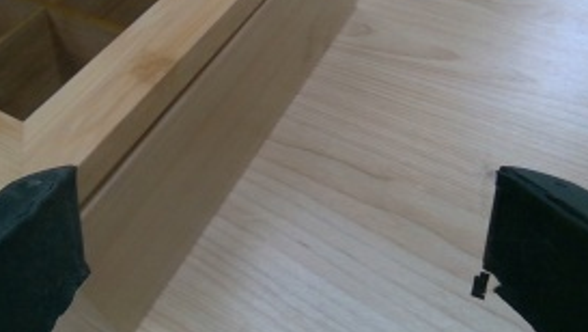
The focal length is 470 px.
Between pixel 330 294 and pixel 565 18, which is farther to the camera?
pixel 565 18

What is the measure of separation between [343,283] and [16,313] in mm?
141

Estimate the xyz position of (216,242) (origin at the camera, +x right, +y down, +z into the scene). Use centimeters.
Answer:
(-3.3, 3.3, 19.8)

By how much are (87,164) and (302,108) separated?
0.142 meters

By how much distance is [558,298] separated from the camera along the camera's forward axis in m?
0.080

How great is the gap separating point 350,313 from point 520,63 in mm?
170

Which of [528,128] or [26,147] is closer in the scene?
[26,147]

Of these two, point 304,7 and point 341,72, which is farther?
point 341,72

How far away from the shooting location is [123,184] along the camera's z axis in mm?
133

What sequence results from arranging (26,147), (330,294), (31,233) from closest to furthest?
(31,233)
(26,147)
(330,294)

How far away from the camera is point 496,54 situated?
26.8cm

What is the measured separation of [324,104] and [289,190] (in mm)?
56

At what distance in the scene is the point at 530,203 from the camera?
0.275 feet

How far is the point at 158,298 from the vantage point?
0.600 ft

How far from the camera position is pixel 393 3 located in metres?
0.295

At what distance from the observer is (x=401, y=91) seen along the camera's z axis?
25.1 centimetres

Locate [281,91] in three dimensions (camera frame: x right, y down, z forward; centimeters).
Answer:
(-0.7, -3.6, 22.6)

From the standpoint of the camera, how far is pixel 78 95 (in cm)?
13.0

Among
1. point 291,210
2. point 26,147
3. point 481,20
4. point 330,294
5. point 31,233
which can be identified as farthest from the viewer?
point 481,20

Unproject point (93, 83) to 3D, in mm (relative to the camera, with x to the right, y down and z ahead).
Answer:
(-60, -25, 133)

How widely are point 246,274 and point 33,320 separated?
12.5 cm

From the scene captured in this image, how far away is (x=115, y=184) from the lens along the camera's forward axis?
12.9 cm

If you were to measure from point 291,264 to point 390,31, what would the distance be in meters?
0.158
